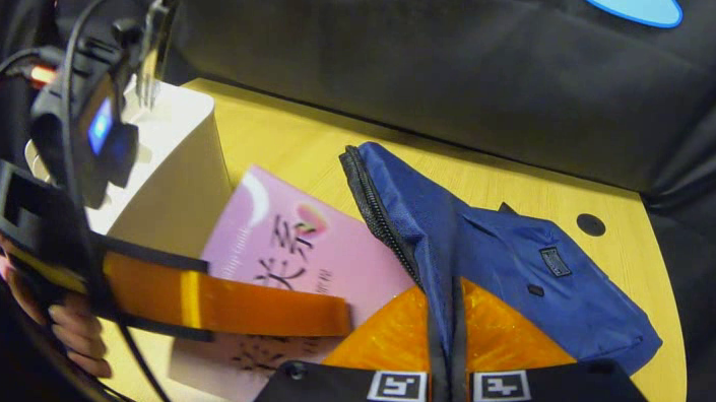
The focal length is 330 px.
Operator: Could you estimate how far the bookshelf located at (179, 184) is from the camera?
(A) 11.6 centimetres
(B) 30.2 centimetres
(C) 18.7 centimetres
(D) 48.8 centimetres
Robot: B
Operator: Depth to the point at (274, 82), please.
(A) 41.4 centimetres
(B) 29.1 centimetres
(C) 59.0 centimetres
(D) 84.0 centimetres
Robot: C
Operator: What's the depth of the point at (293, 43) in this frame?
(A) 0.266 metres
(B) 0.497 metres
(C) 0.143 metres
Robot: B
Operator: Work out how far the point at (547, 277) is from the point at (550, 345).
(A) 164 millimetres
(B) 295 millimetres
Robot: B
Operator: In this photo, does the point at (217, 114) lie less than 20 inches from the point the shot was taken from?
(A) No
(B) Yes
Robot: A
